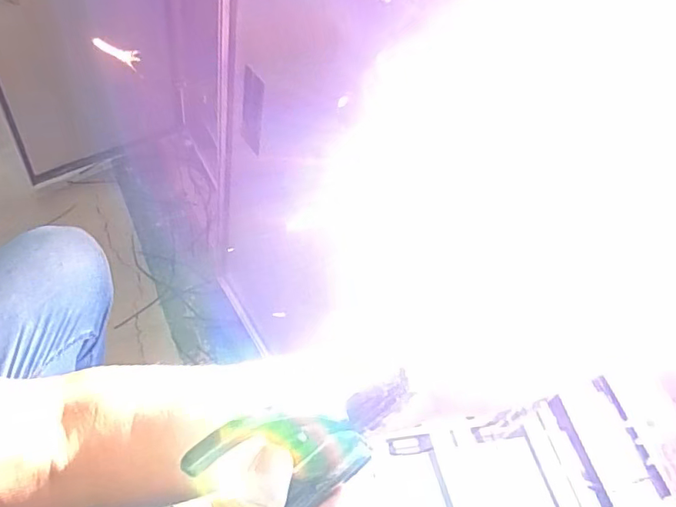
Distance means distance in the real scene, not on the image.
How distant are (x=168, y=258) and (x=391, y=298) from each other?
1.690 feet

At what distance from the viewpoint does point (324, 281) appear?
3.846 feet

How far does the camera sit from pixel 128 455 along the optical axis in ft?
1.058

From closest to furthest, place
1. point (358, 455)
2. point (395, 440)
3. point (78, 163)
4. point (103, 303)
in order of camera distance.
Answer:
point (358, 455)
point (103, 303)
point (395, 440)
point (78, 163)

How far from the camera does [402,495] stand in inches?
37.60

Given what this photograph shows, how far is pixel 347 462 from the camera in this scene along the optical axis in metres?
0.273

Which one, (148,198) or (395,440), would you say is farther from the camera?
(148,198)

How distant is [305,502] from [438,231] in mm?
801

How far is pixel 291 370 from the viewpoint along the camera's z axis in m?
0.355

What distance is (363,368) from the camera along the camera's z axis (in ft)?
3.595

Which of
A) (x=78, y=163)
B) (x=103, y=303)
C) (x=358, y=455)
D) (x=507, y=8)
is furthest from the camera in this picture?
(x=78, y=163)

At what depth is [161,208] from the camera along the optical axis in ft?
4.212

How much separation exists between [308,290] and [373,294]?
0.474 feet

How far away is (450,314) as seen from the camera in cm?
111.5

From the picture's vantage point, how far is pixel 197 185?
52.87 inches

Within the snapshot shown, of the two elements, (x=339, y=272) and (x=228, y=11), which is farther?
(x=339, y=272)

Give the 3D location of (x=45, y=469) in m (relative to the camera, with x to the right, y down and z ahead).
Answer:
(-0.176, 0.131, 0.299)

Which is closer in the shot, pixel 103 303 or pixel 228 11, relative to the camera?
pixel 103 303

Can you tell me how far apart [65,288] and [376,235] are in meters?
0.730

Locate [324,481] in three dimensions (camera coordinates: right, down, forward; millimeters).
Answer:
(-7, 119, 274)

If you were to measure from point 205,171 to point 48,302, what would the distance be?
2.969ft

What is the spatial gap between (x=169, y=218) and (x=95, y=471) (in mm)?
1011

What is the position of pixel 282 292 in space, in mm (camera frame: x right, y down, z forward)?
(-127, 89, 1196)
